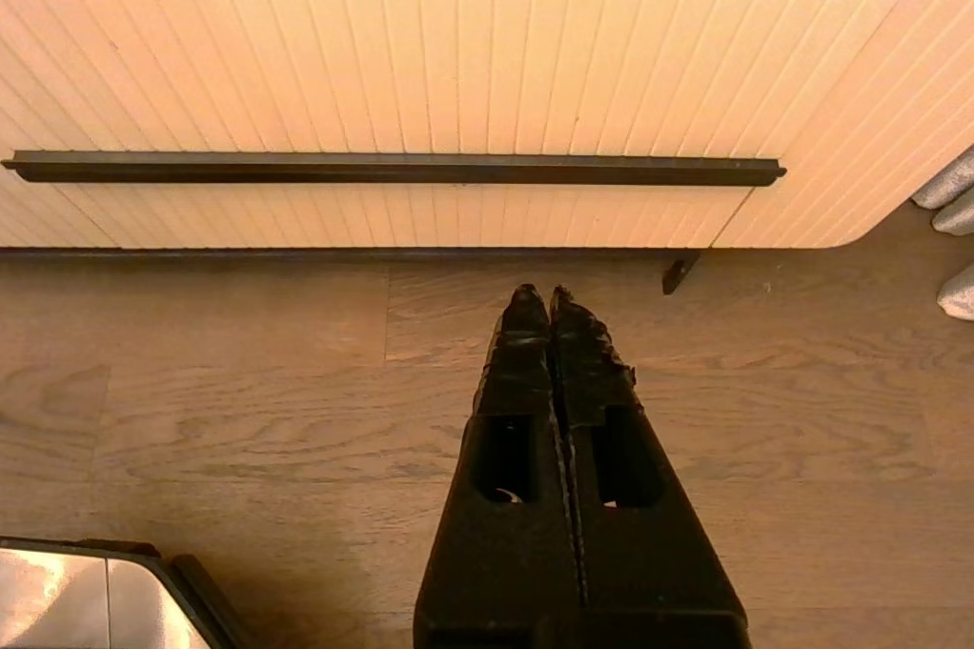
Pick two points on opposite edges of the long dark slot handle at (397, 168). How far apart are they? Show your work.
True size ≈ 66.1 cm
Endpoints: (5, 166), (786, 171)
Size in the image = √((786 - 5)² + (171 - 166)²) = 781 px
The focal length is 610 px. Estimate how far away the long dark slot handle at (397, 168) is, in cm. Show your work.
Depth = focal length × true size / size in the image = 610 × 66.1 / 781 = 51.6 cm
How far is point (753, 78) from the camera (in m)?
0.43
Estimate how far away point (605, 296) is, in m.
0.79
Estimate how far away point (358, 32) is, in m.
0.40
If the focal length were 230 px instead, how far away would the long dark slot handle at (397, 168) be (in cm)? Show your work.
Depth = focal length × true size / size in the image = 230 × 66.1 / 781 = 19.5 cm
